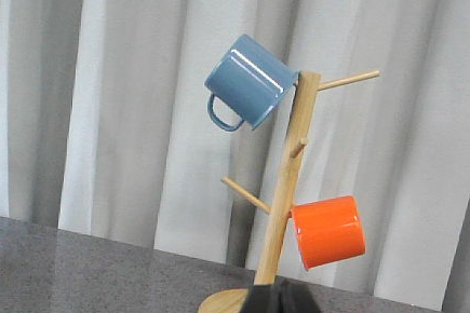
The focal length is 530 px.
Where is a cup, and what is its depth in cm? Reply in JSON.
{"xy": [249, 80], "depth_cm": 49.3}
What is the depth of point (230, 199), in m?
0.724
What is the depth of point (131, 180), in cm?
74.5
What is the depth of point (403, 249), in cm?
71.3
